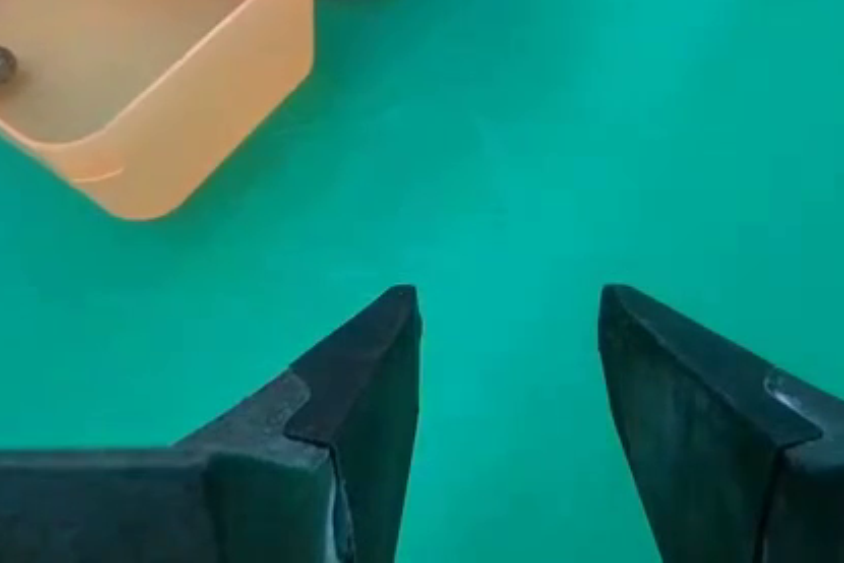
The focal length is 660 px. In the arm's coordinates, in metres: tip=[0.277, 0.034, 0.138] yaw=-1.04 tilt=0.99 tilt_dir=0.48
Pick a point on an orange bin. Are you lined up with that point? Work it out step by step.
Orange bin: pixel (139, 35)
Going straight down, the gripper lands at: (451, 495)
Gap right in the picture ≈ -0.146 m
Gap up in the picture ≈ 0.192 m
Picture right, in the arm's axes = (cos(yaw), sin(yaw)) = (cos(-1.04), sin(-1.04)) = (0.506, -0.862)
Picture up, in the arm's axes = (-sin(yaw), cos(yaw)) = (0.862, 0.506)
Move = gap right × picture right + gap up × picture up = -0.146 × (0.506, -0.862) + 0.192 × (0.862, 0.506) = (0.092, 0.223) m
Target = tip + move = (0.277, 0.034) + (0.092, 0.223) = (0.369, 0.257) m
Distance to move = √(0.092² + 0.223²) = 0.241 m
Lined up (within 0.02 m)? 0.241 ≥ 0.02, so no
